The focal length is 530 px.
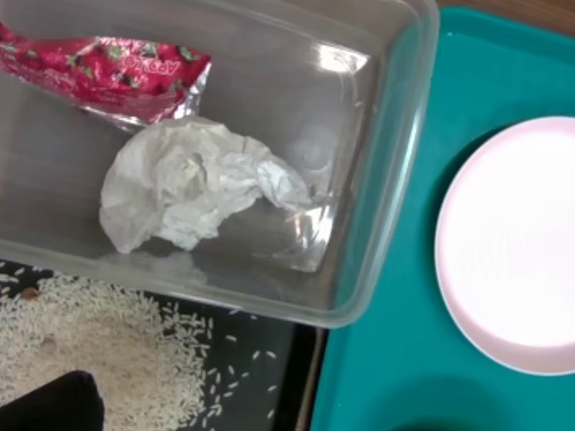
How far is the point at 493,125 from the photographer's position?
1.226ft

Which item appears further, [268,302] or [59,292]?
[59,292]

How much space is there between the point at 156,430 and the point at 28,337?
103 millimetres

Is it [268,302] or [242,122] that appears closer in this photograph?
[268,302]

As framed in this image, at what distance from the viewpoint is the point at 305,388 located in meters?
0.37

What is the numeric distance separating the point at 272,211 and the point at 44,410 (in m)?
0.29

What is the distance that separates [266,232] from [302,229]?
0.081ft

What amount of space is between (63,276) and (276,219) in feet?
0.47

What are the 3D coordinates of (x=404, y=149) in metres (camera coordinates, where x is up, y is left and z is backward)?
(0.034, -0.061, -0.269)

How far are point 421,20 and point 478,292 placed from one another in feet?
0.66

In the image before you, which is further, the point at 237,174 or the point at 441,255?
the point at 441,255

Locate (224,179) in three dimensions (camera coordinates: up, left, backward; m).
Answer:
(0.023, 0.038, -0.336)

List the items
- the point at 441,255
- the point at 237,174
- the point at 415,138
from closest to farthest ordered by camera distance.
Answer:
the point at 415,138 < the point at 237,174 < the point at 441,255

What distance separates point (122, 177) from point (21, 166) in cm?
9.0

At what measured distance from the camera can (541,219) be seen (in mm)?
372

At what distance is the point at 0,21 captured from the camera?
35.9cm

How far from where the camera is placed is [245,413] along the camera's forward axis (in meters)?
0.37

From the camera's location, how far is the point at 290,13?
359 millimetres

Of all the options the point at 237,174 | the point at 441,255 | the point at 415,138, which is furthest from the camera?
the point at 441,255

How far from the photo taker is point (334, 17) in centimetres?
35.0

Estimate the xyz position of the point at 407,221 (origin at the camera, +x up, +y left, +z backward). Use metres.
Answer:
(-0.004, -0.087, -0.373)

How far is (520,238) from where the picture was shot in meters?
0.37

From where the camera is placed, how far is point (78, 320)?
0.37m
